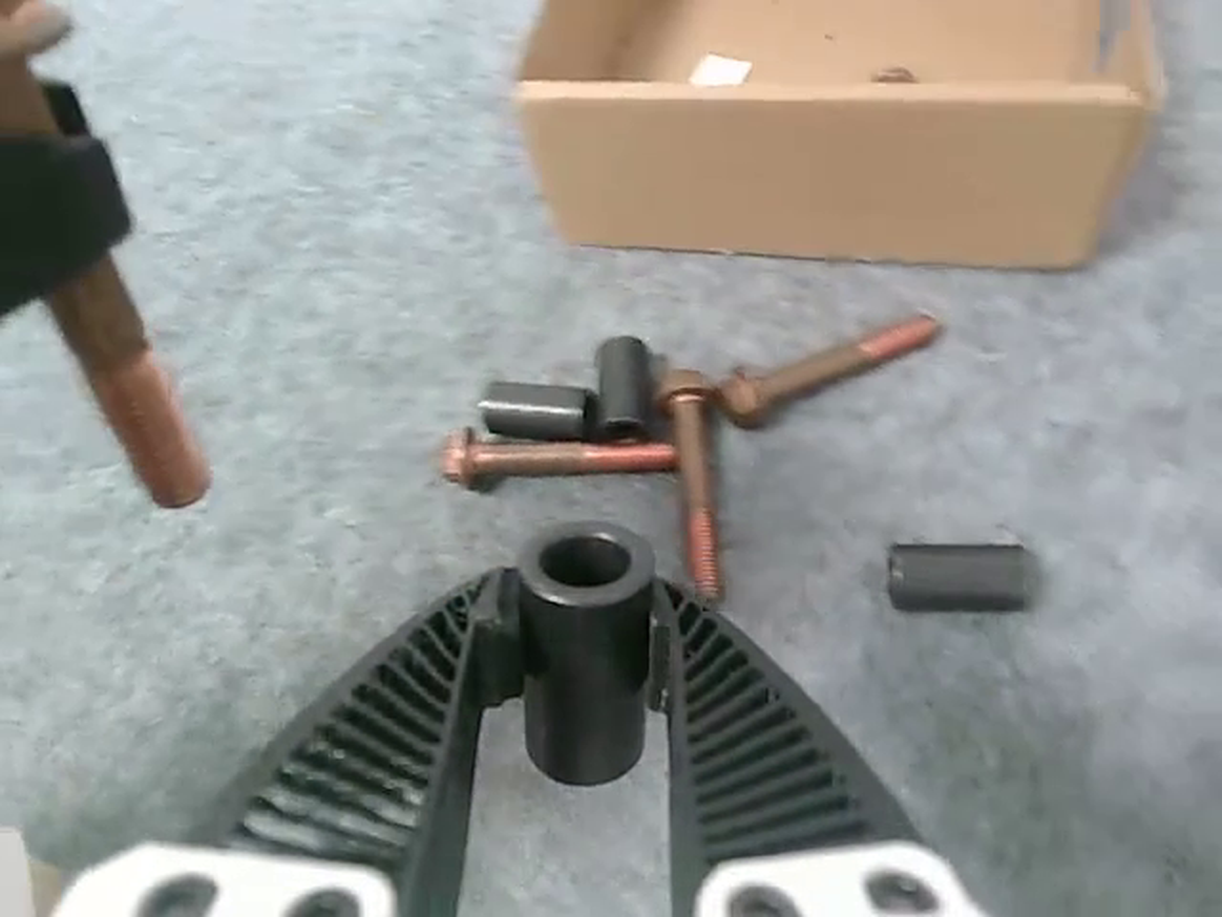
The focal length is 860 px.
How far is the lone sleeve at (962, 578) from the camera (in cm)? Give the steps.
Physical size ≈ 1.7 cm
Edges: (962, 545), (962, 610)
Size in the image = 610 - 545 = 65 px
Distance from the camera = focal length × physical size / size in the image = 860 × 1.7 / 65 = 22.5 cm
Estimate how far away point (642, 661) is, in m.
0.123
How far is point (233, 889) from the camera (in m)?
0.069
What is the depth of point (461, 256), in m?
0.341
